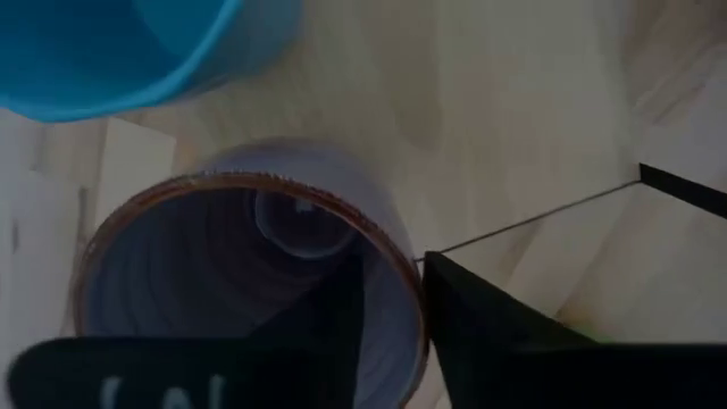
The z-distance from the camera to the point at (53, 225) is 23 centimeters.
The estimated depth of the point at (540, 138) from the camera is 17 centimeters.
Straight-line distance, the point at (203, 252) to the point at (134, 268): 3 centimeters.
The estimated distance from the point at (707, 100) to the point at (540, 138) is 13 centimeters.
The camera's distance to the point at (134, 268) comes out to 10 centimeters.
